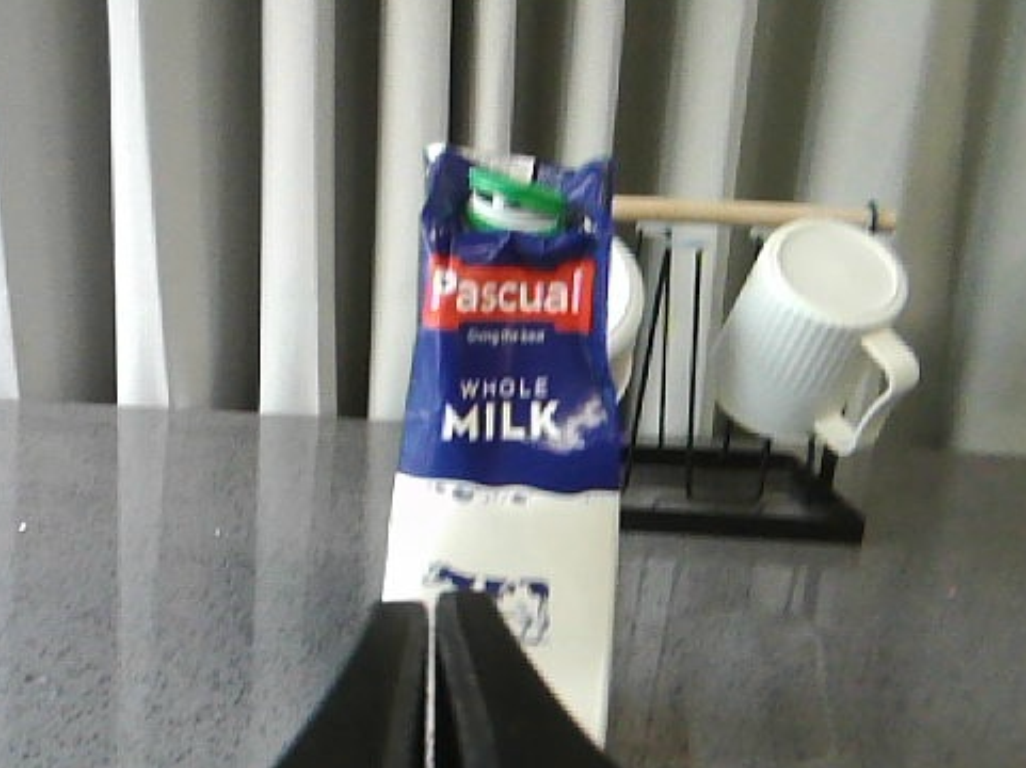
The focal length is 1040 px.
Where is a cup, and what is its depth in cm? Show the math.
Position in the image: (805, 331)
Edges: (777, 439), (876, 240)
Size in the image = sqrt((876 - 777)^2 + (439 - 240)^2) = 222 px
Real size: about 11.7 cm
Distance from the camera = focal length * real size / size in the image = 1040 * 11.7 / 222 = 54.8 cm
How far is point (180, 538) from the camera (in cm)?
53.6
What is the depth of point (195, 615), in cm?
45.2
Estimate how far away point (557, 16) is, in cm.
71.0
